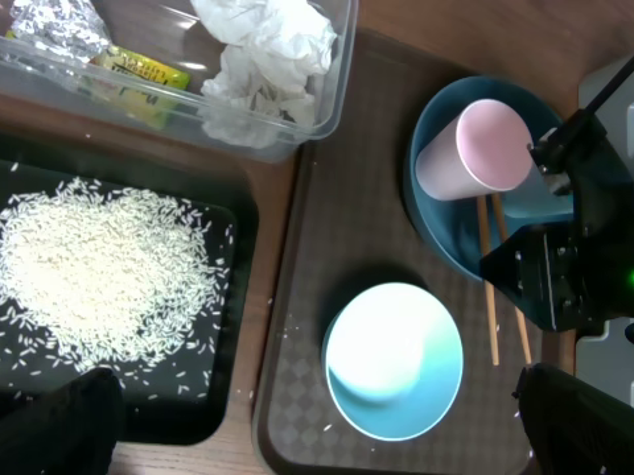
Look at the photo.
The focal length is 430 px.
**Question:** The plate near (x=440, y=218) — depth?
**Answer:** 16.2 inches

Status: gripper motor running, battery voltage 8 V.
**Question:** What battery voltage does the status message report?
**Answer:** The status message reports a battery voltage of 8 V.

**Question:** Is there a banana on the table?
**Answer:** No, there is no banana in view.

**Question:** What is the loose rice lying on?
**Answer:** The loose rice is lying on a black tray.

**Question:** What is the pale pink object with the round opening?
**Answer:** The pale pink object is a cup.

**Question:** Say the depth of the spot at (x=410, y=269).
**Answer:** 15.7 inches

